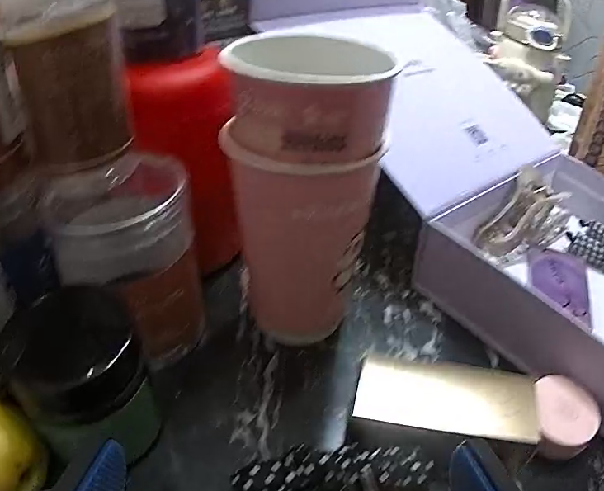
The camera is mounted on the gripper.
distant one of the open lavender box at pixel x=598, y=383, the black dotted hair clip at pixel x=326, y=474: the open lavender box
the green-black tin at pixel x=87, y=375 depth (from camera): 19.9 cm
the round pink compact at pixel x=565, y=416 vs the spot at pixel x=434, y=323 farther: the spot at pixel x=434, y=323
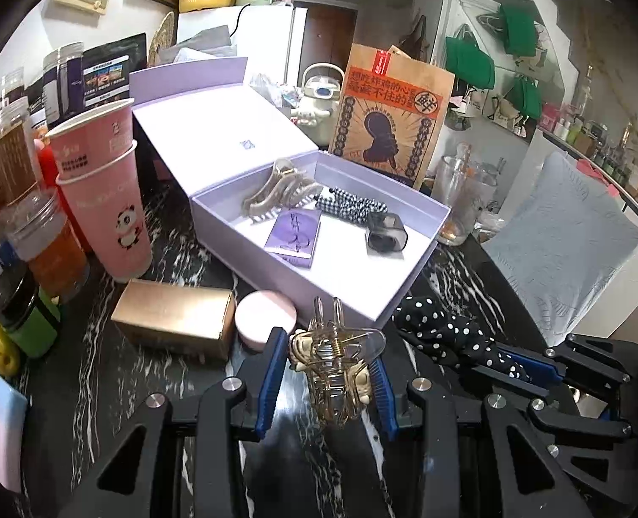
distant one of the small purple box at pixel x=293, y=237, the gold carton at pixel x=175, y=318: the small purple box
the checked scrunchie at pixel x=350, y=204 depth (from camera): 34.8 cm
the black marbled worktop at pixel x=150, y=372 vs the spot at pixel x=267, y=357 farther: the black marbled worktop at pixel x=150, y=372
